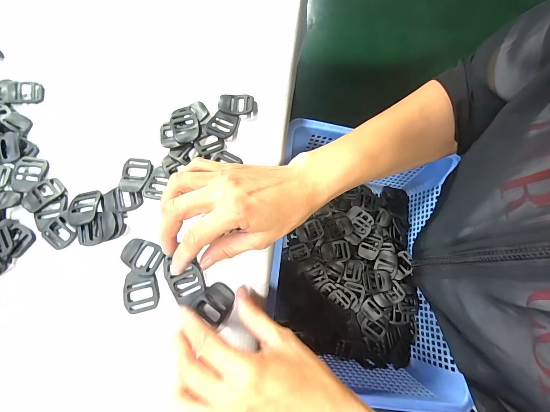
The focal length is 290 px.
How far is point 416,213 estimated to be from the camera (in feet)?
1.408

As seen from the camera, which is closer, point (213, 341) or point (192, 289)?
point (213, 341)

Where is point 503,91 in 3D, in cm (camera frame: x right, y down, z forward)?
(18.6, -9.3, 23.8)

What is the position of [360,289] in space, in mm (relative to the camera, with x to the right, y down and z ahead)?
(114, 111, 388)

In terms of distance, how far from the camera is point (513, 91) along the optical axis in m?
0.230

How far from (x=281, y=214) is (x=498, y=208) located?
154 millimetres

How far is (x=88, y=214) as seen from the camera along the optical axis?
27.4 cm

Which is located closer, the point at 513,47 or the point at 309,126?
the point at 513,47

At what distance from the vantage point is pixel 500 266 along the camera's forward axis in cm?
19.3

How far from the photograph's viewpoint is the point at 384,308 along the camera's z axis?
1.227ft

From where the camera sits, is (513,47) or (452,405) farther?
(452,405)

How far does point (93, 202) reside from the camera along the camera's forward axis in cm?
28.2

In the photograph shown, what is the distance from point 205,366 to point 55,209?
0.214m

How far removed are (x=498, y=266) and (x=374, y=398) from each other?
0.603ft

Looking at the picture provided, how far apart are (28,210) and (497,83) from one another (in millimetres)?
437

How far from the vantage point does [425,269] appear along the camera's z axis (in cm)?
29.2

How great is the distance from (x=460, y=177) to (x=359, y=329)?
0.221 m

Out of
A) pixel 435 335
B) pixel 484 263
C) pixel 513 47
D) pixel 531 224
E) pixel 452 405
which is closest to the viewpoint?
pixel 531 224

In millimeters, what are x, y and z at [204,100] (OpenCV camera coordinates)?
(-397, -599, 1652)

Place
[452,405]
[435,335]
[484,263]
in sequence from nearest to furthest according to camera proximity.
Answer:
[484,263]
[452,405]
[435,335]

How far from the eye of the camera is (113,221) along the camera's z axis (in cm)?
27.0

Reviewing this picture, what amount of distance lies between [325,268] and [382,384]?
0.144 metres

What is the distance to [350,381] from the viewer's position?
0.318 meters
